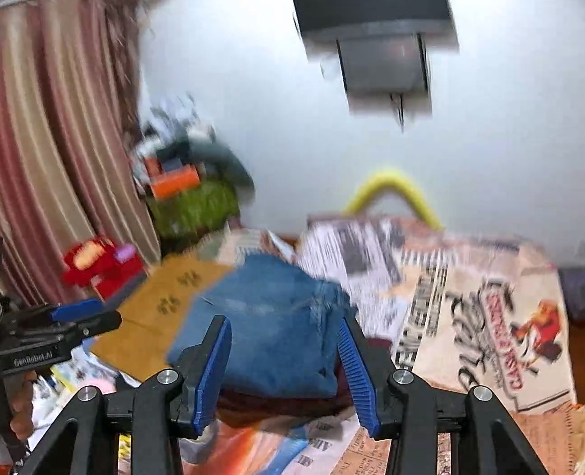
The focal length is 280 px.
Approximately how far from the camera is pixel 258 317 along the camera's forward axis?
0.373 metres

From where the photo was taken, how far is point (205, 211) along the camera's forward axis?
163.2 centimetres

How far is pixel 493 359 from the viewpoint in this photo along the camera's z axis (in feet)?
1.281

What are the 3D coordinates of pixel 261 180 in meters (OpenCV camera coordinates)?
(-0.197, -0.375, 1.773)

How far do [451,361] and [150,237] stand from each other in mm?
1813

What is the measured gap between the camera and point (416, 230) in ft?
2.449

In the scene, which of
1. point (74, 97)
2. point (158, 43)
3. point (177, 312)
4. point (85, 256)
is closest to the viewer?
point (177, 312)

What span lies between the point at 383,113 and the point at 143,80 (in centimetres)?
180.0

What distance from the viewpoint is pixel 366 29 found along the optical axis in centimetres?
98.9

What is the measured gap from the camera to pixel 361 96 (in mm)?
1250

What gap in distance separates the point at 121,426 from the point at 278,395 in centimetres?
25.1

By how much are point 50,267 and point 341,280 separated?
1567 millimetres

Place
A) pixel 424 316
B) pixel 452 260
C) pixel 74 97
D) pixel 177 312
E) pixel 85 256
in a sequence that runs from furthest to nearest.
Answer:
pixel 74 97 → pixel 85 256 → pixel 177 312 → pixel 452 260 → pixel 424 316

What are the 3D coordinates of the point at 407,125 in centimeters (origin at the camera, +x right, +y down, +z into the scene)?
(57.3, -56.5, 122.7)

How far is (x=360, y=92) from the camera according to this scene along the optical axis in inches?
46.39

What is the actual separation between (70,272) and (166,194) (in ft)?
2.364

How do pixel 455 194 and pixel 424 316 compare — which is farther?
pixel 455 194

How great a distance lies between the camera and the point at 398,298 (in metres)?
0.588

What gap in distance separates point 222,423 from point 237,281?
0.826ft

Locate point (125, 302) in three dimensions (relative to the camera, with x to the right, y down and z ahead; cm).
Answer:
(-57.0, 21.5, 80.5)

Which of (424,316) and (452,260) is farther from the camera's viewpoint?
(452,260)

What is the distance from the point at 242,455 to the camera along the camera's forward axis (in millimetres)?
341

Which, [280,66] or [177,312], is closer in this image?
[177,312]
